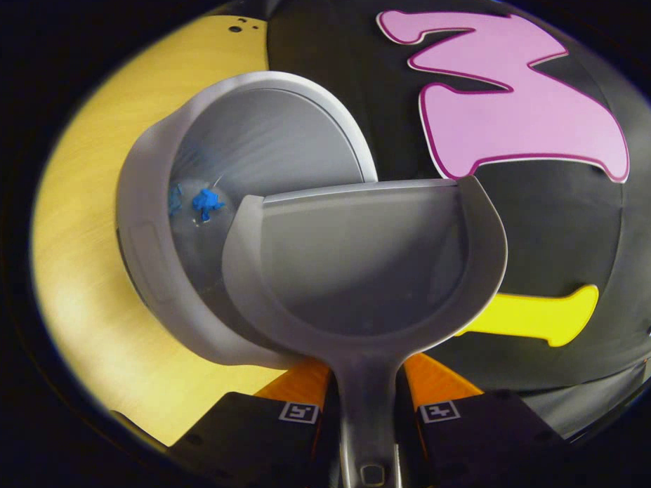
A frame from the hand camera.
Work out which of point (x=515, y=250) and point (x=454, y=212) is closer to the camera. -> Point (x=454, y=212), I think.
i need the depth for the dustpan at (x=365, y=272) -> Approximately 16.0 centimeters.
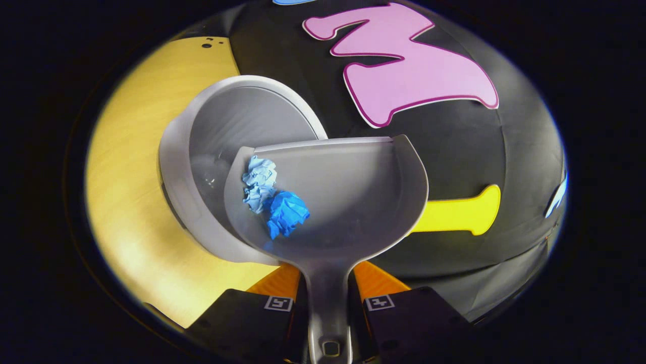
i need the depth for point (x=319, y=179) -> Approximately 17.1 centimeters.
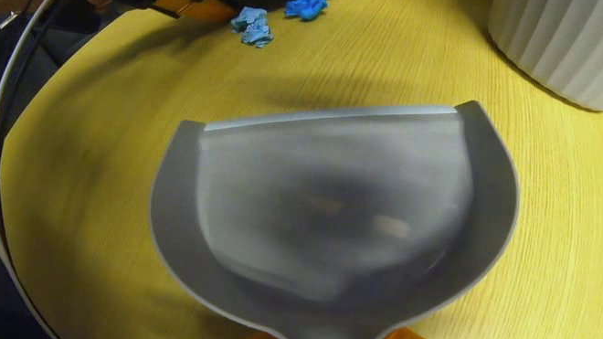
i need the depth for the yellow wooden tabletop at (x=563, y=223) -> Approximately 12.3 centimeters.
